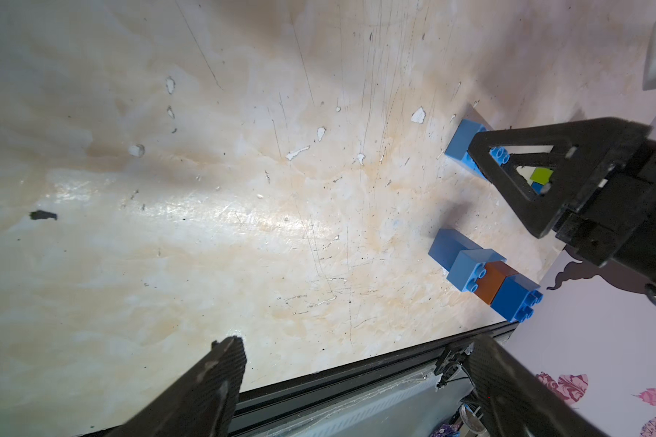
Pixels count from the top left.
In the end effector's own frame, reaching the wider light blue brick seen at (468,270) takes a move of 105 millimetres right, 59 millimetres down and 118 millimetres forward.
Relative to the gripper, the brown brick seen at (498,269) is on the right.
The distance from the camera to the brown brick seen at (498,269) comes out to 227 millimetres.
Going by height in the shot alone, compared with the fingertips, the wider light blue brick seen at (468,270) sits higher.
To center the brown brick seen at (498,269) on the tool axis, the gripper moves 132 millimetres right and 58 millimetres down.
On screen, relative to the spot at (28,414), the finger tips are higher.
